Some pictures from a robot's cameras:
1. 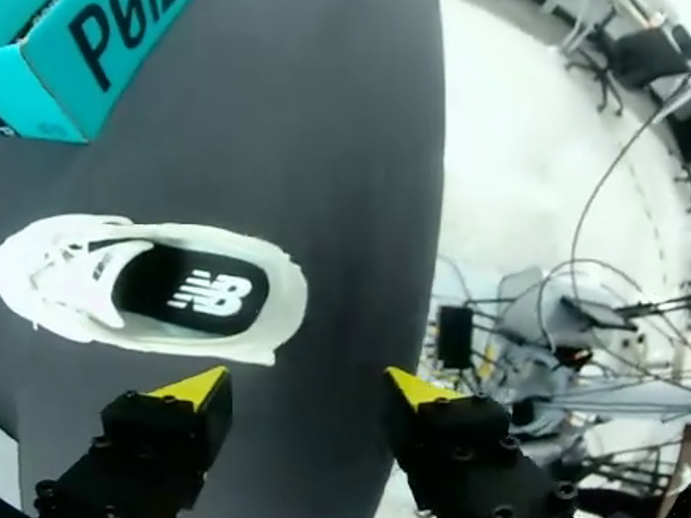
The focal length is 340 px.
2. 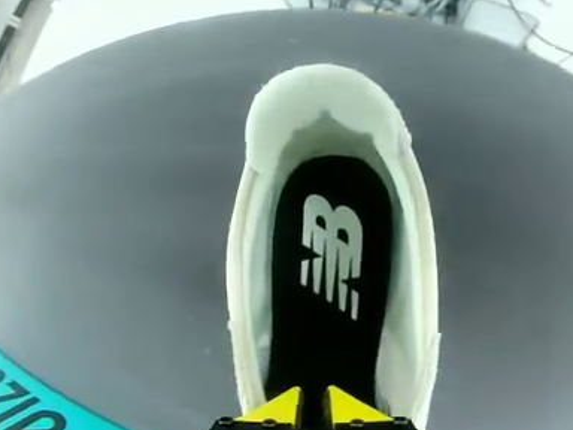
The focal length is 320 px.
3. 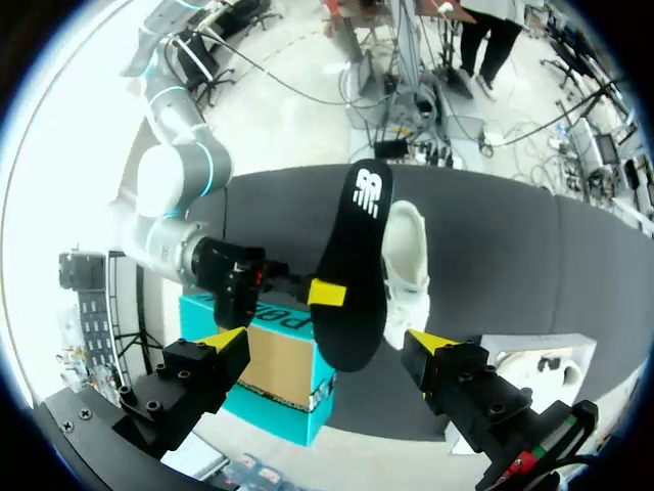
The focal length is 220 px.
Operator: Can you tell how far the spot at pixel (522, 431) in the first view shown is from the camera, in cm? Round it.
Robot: 82cm
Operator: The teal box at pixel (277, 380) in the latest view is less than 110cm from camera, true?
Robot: Yes
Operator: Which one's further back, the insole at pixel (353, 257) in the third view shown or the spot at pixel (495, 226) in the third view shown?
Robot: The spot at pixel (495, 226) in the third view shown
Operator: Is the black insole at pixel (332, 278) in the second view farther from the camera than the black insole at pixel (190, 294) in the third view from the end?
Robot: No
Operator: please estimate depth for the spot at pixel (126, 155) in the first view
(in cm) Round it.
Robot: 27cm
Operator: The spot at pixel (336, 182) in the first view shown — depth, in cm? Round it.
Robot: 31cm
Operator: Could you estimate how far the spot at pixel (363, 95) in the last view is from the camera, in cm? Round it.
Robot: 94cm
